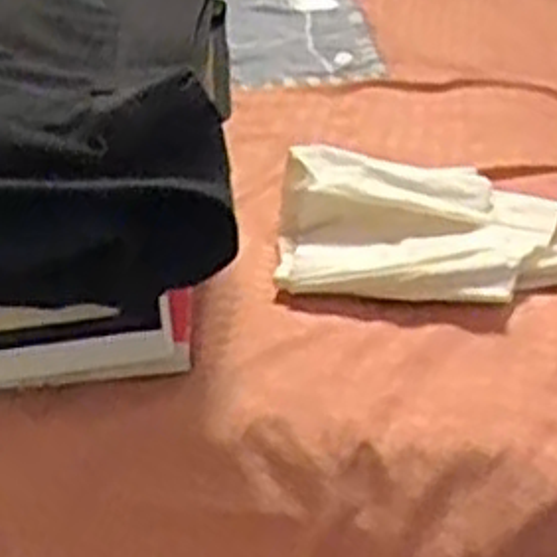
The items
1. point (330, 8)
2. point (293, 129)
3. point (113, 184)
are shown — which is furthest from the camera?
point (330, 8)

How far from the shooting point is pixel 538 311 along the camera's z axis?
562 millimetres

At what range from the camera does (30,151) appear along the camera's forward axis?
466 millimetres

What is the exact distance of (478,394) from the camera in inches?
20.40

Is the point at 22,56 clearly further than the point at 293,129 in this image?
No

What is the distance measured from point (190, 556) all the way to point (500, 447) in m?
0.152

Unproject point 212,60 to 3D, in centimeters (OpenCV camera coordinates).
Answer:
(-3.4, -11.0, 57.0)

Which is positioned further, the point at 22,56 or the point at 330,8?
the point at 330,8

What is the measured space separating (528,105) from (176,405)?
0.507 m

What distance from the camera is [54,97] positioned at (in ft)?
1.671

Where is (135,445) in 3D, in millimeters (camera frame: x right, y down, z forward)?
(-67, 78, 518)

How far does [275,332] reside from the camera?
555 millimetres

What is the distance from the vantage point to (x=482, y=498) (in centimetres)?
50.0

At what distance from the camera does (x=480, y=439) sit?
50.6cm

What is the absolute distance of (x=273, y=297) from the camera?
57.4 centimetres

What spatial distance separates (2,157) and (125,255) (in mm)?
69

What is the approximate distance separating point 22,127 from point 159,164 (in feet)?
0.201

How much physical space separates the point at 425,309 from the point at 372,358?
0.137ft

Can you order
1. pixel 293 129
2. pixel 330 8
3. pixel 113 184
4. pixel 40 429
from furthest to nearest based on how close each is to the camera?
pixel 330 8 > pixel 293 129 > pixel 40 429 > pixel 113 184

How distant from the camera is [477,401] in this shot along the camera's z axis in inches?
20.32

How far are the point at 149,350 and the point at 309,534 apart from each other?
112 millimetres

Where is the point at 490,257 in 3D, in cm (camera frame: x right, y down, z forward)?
(10.2, -1.0, 55.5)
